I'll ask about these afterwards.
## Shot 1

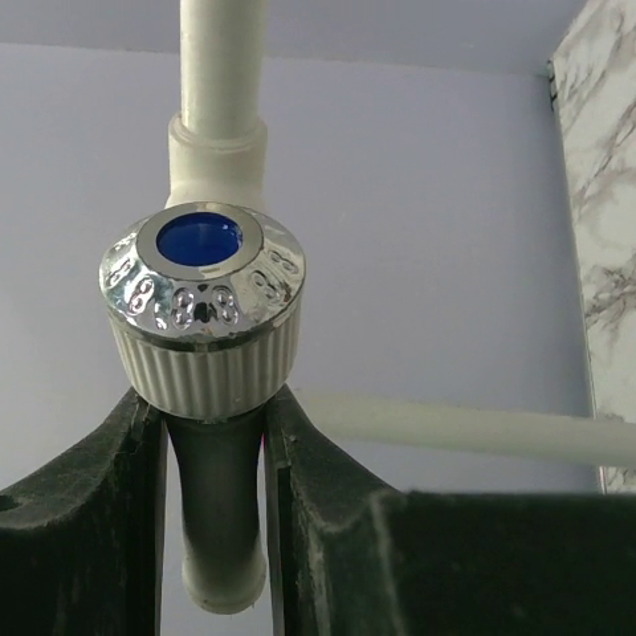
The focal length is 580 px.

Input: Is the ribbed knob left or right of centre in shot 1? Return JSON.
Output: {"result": "left"}
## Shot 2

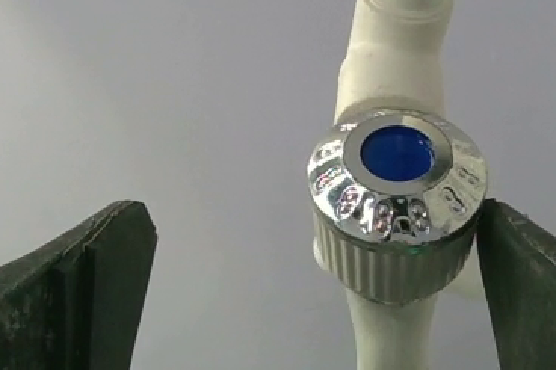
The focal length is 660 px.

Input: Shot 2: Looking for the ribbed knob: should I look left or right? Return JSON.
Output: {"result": "right"}
